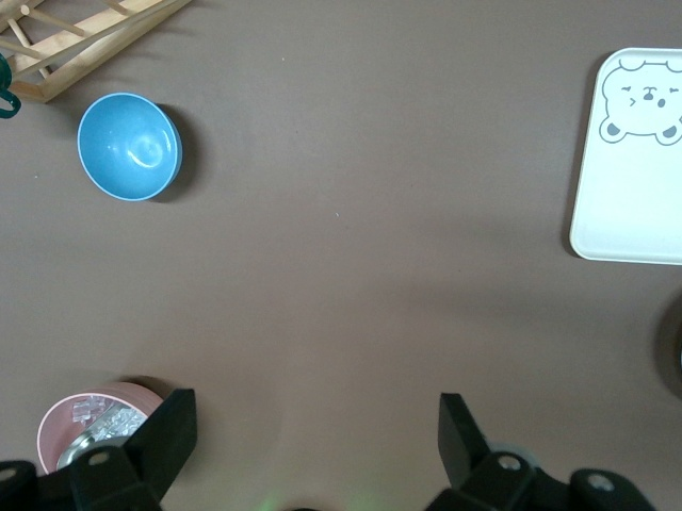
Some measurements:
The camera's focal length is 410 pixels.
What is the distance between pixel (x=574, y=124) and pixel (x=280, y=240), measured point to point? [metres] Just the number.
0.419
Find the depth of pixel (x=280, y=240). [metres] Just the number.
0.587
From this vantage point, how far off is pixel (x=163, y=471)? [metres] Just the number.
0.124
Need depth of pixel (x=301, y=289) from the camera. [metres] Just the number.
0.601
